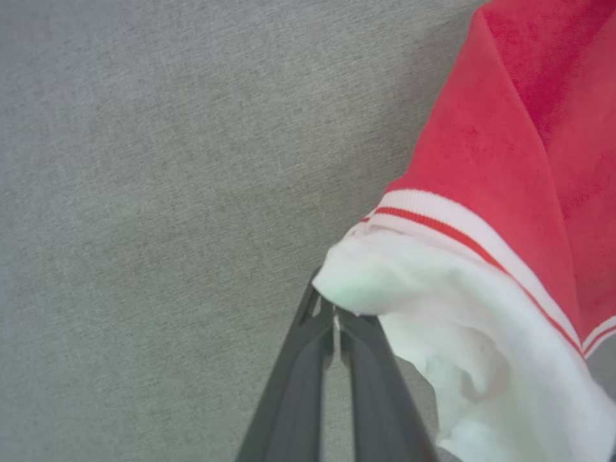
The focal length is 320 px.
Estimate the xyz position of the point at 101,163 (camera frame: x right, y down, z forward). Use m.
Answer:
(-0.128, -0.042, 0.206)

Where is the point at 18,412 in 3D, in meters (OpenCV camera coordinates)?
(-0.188, 0.118, 0.215)

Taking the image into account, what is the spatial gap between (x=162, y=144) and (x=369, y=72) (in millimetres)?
130

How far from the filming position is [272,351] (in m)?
0.186

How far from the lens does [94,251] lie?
205 millimetres

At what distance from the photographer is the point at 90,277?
205 mm

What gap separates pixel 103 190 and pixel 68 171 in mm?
31

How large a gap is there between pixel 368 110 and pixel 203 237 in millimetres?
120

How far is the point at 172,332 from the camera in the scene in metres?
0.195

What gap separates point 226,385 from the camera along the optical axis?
0.190 metres

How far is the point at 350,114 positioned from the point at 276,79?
0.159 feet

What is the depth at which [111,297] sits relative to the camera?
20.2 centimetres

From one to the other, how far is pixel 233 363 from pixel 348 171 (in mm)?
128

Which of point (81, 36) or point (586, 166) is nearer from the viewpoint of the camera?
point (586, 166)

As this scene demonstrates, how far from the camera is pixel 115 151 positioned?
204mm

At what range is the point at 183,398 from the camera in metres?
0.196

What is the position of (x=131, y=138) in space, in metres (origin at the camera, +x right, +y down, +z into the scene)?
(-0.109, -0.057, 0.202)

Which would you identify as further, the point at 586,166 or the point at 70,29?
the point at 70,29

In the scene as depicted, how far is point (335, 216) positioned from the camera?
0.176m

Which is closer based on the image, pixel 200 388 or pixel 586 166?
pixel 586 166

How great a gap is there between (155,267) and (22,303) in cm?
9.9
